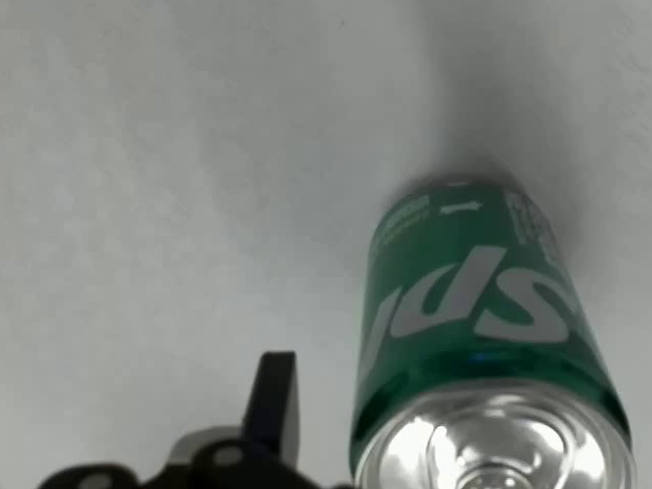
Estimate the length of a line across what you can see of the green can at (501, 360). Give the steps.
Physical size: about 4.9 cm
Endpoints: (358, 371), (599, 353)
Size in pixels = sqrt((599 - 358)^2 + (371 - 353)^2) = 242 px
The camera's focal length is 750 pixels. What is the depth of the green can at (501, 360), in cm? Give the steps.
Distance = focal length * physical size / size in pixels = 750 * 4.9 / 242 = 15.2 cm
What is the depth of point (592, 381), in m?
0.140
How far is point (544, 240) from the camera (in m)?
0.195
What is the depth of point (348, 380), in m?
0.260
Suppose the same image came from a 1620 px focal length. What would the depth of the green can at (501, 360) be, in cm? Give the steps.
Distance = focal length * physical size / size in pixels = 1620 * 4.9 / 242 = 32.8 cm
